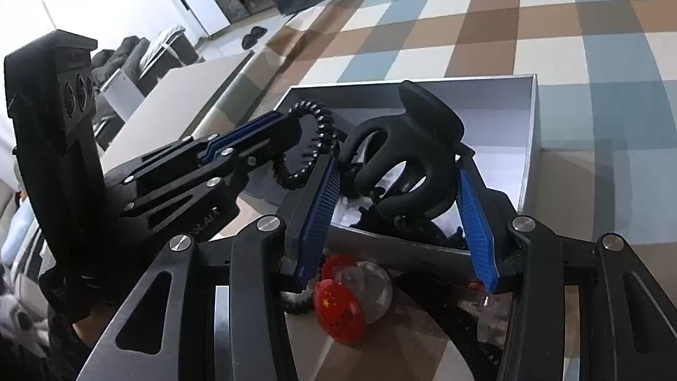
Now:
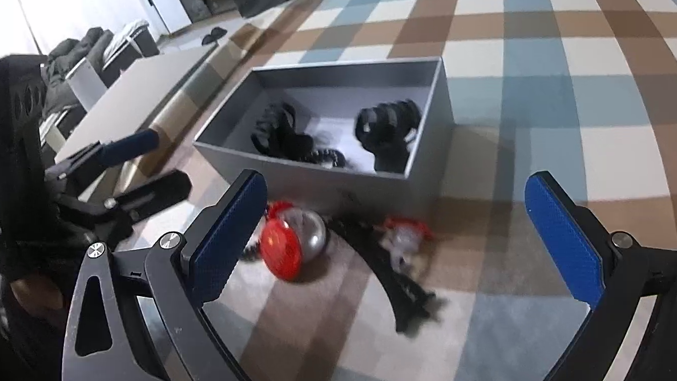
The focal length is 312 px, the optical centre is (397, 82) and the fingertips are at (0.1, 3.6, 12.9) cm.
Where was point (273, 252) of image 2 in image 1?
[329, 314]
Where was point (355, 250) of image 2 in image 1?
[428, 313]
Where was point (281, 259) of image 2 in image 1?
[339, 322]
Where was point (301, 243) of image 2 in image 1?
[363, 304]
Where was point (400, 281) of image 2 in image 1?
[484, 349]
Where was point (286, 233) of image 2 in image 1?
[344, 293]
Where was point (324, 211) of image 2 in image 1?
[391, 266]
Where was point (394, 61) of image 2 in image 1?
[474, 76]
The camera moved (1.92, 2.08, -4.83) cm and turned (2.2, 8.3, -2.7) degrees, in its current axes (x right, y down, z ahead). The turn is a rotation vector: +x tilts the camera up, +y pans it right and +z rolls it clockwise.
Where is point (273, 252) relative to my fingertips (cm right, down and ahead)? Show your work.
In image 1: (329, 314)
Lens distortion: too large to triangulate
Estimated depth ≈ 17.1 cm
Right of the camera ≈ -8.1 cm
Down from the camera ≈ 11.1 cm
From the fingertips = (right, down, depth) − fingertips = (-8.1, 11.1, 17.1) − (0.1, 3.6, 12.9) = (-8.2, 7.5, 4.2) cm
Between the fingers? no
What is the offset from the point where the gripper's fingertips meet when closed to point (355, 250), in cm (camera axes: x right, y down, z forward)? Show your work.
In image 1: (428, 313)
Lens distortion: too large to triangulate
Estimated depth ≈ 17.0 cm
Right of the camera ≈ -2.6 cm
Down from the camera ≈ 10.3 cm
From the fingertips = (right, down, depth) − fingertips = (-2.6, 10.3, 17.0) − (0.1, 3.6, 12.9) = (-2.7, 6.7, 4.1) cm
Between the fingers? no
